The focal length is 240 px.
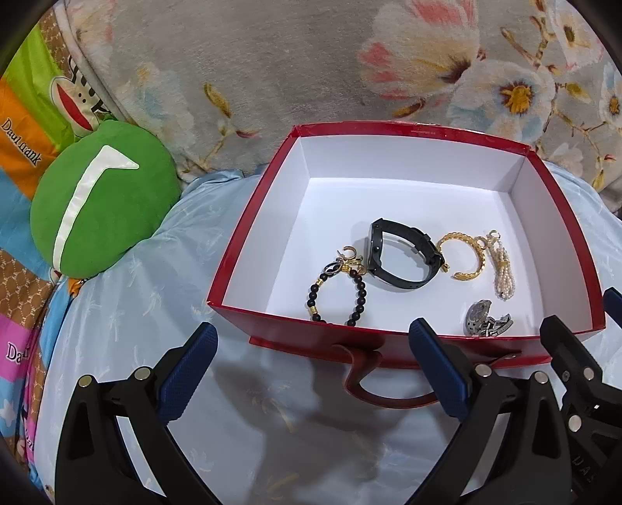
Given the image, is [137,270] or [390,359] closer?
[390,359]

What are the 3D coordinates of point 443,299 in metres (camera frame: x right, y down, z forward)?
(0.130, 0.046, 0.206)

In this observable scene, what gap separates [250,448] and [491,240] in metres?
0.329

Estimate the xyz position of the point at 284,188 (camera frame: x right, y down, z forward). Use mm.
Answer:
(-30, -73, 266)

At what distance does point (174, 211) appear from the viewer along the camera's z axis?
39.4 centimetres

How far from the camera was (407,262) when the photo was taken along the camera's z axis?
23.8cm

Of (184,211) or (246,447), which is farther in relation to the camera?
(184,211)

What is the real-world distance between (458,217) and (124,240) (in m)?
0.539

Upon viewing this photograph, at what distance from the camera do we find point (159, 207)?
1.287ft

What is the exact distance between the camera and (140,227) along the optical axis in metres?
0.369

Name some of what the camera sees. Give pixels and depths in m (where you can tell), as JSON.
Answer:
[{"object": "silver watch", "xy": [486, 317], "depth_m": 0.174}, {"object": "gold chain bracelet", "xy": [467, 255]}, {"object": "red box", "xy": [229, 272], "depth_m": 0.176}, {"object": "green cushion", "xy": [101, 202]}, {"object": "pearl bracelet", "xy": [504, 276]}, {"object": "black watch", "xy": [400, 256], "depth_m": 0.243}]

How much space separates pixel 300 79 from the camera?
271 millimetres

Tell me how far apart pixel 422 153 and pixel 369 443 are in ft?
1.046

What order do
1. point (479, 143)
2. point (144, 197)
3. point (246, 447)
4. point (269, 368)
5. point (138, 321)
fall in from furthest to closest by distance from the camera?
point (144, 197)
point (138, 321)
point (479, 143)
point (269, 368)
point (246, 447)

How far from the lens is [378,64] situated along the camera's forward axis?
0.236m

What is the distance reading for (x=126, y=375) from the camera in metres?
0.197

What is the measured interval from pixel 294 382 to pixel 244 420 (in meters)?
0.059

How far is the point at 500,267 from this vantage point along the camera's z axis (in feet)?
0.662
